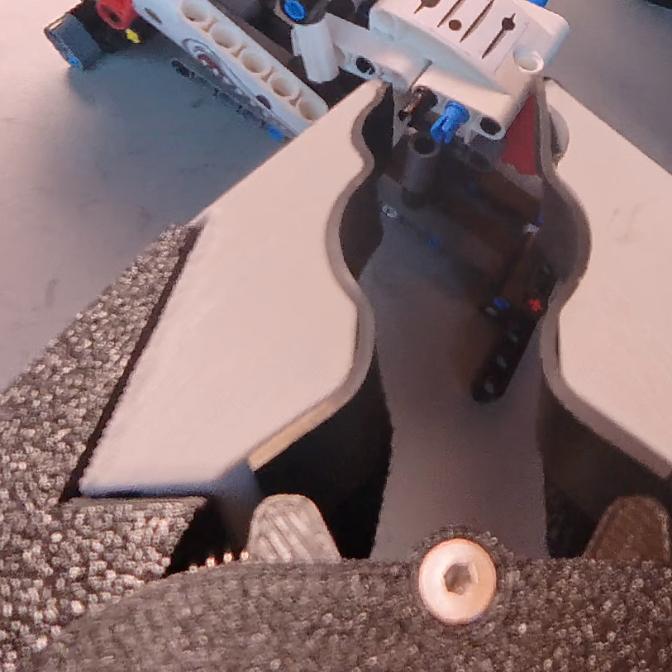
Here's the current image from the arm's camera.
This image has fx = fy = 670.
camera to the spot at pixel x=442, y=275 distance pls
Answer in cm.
about 19.8 centimetres

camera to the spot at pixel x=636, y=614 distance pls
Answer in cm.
about 5.4 centimetres

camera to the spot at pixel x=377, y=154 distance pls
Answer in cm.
about 10.7 centimetres

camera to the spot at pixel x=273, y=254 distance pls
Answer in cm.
about 9.3 centimetres

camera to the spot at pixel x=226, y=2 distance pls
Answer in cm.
about 16.6 centimetres

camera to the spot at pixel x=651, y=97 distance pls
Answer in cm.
about 22.8 centimetres

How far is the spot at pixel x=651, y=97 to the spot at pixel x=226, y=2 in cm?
about 16.3 centimetres

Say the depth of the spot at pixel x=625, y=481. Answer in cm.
about 7.0 centimetres

